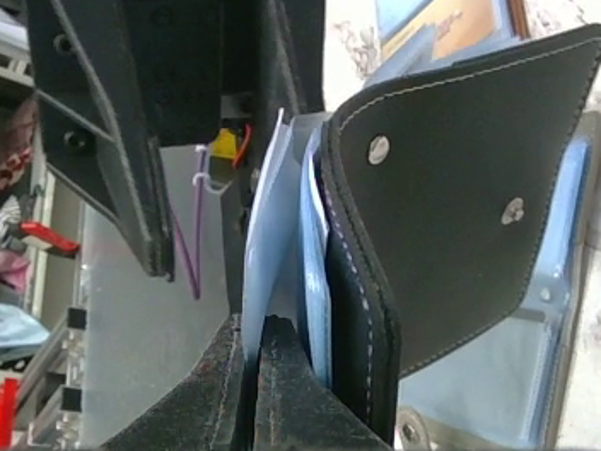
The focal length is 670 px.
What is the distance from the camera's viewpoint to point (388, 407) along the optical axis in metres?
0.11

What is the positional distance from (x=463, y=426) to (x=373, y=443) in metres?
0.24

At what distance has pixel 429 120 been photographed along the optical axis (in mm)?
150

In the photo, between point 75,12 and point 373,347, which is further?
point 75,12

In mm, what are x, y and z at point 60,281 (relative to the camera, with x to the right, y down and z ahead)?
(-848, 197, 2347)

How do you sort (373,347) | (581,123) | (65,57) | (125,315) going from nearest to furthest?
(373,347)
(65,57)
(581,123)
(125,315)

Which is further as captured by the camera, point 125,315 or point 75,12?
point 125,315

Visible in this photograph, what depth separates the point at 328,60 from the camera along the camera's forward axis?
51.4cm

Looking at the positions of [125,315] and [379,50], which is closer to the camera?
[379,50]

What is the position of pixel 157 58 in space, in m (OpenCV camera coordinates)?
(-0.046, -0.053, 0.215)

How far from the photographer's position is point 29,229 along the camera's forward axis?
3.246 feet

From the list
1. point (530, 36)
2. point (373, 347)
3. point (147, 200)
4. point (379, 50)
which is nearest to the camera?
point (373, 347)

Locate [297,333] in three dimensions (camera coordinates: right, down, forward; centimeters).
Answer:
(0.0, 2.0, 12.4)

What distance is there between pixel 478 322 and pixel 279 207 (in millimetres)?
101

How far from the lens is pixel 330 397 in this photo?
0.10 meters

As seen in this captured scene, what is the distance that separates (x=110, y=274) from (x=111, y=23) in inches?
28.85

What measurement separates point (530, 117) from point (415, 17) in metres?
0.26

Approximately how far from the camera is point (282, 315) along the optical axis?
0.418 ft

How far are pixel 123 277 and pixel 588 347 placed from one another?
635 millimetres

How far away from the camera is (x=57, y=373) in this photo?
0.96 metres

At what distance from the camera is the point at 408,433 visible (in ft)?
1.10

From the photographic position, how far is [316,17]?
0.634ft

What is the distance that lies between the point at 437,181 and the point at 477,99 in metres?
0.02
